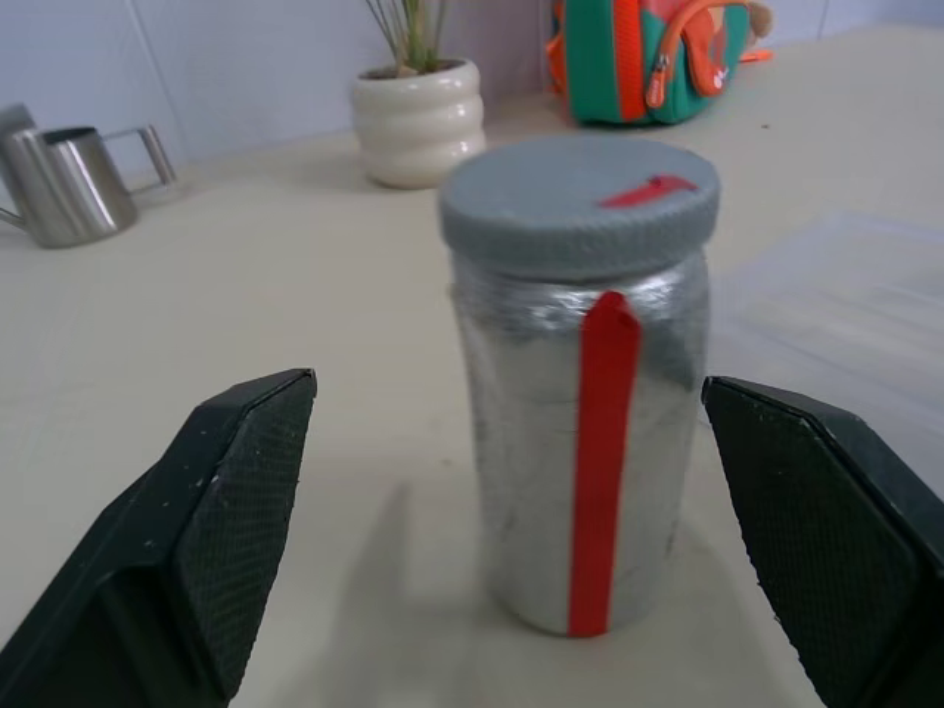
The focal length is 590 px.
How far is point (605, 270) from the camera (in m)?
0.078
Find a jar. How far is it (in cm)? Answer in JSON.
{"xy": [580, 398], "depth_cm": 8.9}
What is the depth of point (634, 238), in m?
0.075
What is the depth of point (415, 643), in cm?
13.0
